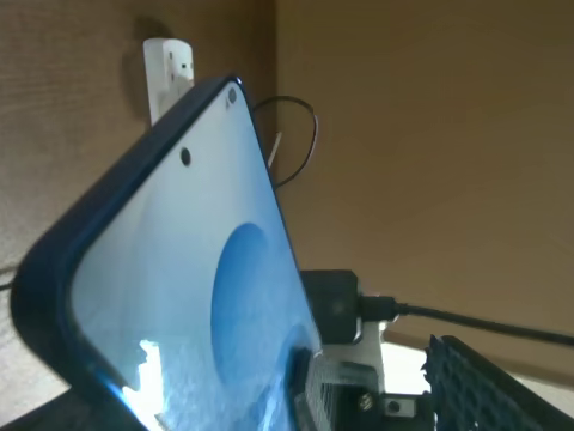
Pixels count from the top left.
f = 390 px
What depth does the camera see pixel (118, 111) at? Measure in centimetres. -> That's 40 cm.
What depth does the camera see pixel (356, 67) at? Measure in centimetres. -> That's 74 cm.
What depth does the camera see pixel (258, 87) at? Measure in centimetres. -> That's 73 cm.
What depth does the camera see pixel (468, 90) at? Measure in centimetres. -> That's 68 cm.
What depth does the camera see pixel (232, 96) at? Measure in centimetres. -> That's 9 cm.
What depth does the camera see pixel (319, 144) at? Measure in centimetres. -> That's 82 cm.
